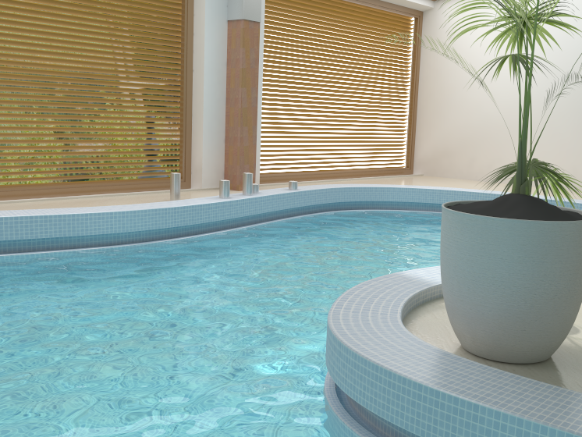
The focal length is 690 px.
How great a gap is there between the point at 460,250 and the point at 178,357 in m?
1.61

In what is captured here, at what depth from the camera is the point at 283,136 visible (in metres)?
10.7

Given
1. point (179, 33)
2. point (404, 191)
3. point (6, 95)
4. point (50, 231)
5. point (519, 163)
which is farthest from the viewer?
point (404, 191)

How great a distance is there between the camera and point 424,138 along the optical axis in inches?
506

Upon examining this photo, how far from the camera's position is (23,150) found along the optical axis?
16.5 metres

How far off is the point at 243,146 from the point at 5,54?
3010 millimetres

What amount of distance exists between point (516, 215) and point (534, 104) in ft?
30.4

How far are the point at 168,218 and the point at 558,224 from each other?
468cm

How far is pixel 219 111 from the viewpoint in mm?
9113

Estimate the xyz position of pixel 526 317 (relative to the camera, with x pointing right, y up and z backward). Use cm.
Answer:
(97, -41, -280)

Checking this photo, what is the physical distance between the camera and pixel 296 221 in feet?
27.7

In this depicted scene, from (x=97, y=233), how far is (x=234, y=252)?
124 centimetres

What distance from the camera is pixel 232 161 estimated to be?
9178mm

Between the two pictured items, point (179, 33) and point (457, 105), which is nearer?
point (179, 33)

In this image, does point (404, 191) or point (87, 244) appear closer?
point (87, 244)

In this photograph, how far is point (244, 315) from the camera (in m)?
4.42

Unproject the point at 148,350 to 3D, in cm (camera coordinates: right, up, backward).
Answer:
(-76, -71, -372)

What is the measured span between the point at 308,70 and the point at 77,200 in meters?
4.76

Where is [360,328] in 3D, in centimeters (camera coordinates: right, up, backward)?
(31, -50, -310)

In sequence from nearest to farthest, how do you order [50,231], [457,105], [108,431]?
[108,431] < [50,231] < [457,105]

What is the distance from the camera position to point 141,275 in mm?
5388

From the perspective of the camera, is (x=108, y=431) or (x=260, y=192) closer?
(x=108, y=431)

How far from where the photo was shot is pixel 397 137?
13.0 m
